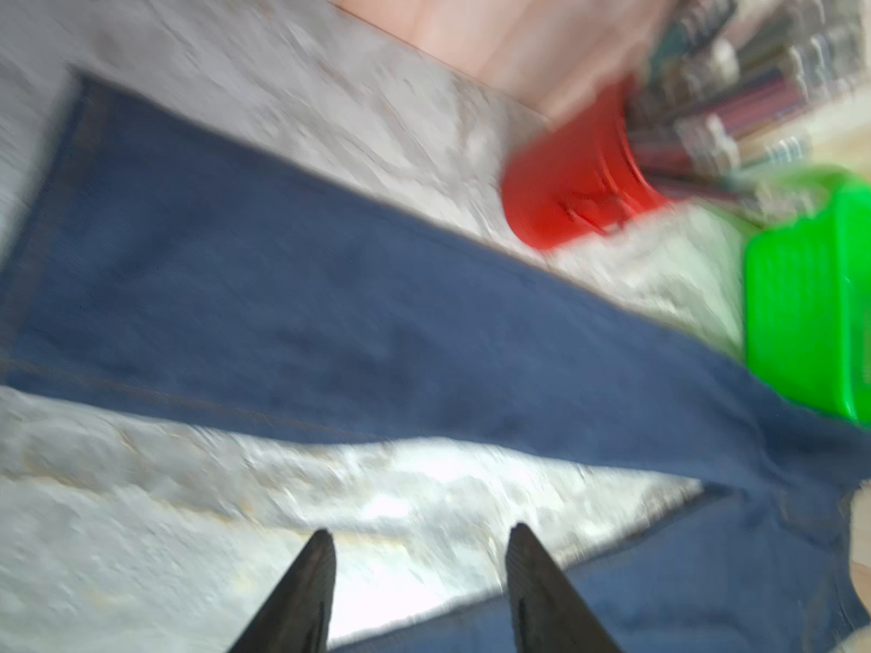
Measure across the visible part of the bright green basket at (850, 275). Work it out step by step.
True size ≈ 23.9 cm
Edge pixels: (849, 173), (849, 419)
Size in the image = 419 - 173 = 246 px
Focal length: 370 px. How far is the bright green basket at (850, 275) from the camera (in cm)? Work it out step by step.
Depth = focal length * true size / size in the image = 370 * 23.9 / 246 = 35.9 cm
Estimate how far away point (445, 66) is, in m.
0.30
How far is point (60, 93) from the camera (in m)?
0.20
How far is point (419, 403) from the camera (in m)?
0.27
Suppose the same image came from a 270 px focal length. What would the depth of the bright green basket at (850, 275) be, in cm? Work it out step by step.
Depth = focal length * true size / size in the image = 270 * 23.9 / 246 = 26.2 cm
